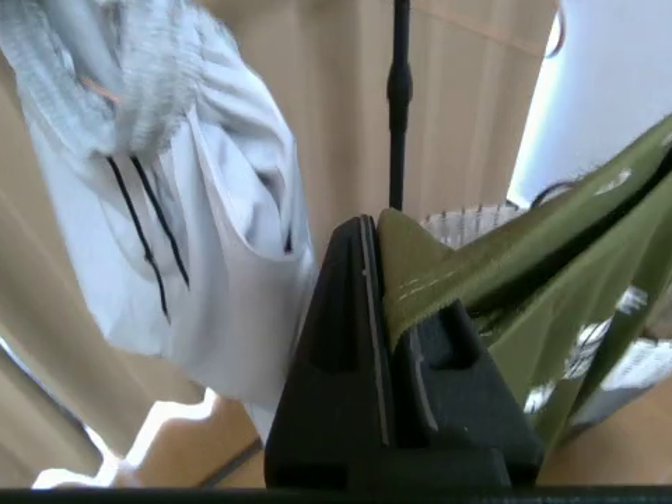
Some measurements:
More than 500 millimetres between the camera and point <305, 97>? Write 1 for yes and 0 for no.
1
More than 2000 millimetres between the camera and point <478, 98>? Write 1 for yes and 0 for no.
0
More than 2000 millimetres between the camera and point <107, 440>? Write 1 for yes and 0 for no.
0
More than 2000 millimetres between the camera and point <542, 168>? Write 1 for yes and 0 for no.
0
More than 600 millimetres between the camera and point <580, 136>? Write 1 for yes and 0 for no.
1
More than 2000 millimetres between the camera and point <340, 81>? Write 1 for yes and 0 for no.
0
